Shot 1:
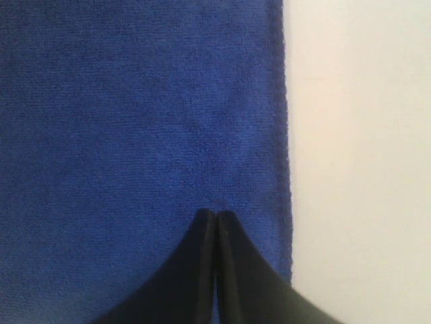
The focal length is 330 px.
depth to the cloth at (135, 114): 142 mm
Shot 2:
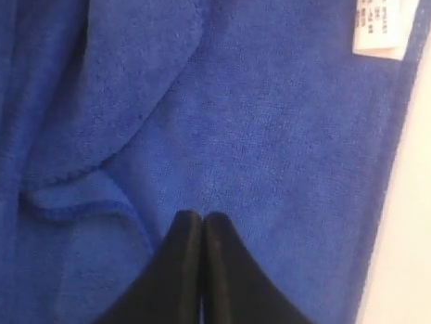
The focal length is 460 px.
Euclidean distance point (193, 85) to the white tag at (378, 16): 73 mm
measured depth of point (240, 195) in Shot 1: 138 mm
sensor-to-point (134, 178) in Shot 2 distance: 189 mm
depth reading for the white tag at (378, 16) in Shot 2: 157 mm
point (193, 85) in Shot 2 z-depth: 183 mm
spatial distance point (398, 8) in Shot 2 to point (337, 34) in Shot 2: 21 mm
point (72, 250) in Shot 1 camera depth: 144 mm
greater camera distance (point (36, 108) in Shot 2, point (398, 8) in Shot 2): point (36, 108) in Shot 2
